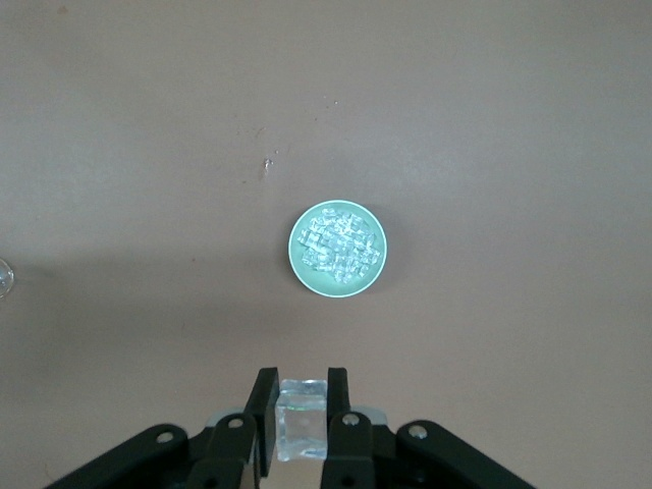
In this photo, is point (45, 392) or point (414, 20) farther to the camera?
point (45, 392)

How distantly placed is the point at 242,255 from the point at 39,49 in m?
0.417

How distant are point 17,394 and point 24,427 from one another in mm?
56

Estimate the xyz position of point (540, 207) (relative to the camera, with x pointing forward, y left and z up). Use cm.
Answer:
(58.1, -31.4, 5.8)

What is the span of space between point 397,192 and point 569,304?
316 mm

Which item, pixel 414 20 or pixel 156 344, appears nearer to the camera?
pixel 414 20

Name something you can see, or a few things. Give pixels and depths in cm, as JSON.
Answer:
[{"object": "green bowl", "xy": [301, 267], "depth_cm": 56.6}]

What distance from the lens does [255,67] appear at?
56.5cm

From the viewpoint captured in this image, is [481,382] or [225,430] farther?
[481,382]

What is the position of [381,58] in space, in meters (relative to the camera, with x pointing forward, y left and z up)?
(0.561, -0.076, 0.268)

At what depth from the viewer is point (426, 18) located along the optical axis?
55.4 centimetres

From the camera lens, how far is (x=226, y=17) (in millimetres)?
558

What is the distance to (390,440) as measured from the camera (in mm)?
113

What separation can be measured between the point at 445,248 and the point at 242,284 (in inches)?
12.25

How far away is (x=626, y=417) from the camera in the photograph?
24.27 inches

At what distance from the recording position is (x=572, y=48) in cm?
55.5

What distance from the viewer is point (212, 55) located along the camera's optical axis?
56.4 cm

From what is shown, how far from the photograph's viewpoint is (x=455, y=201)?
0.582 meters
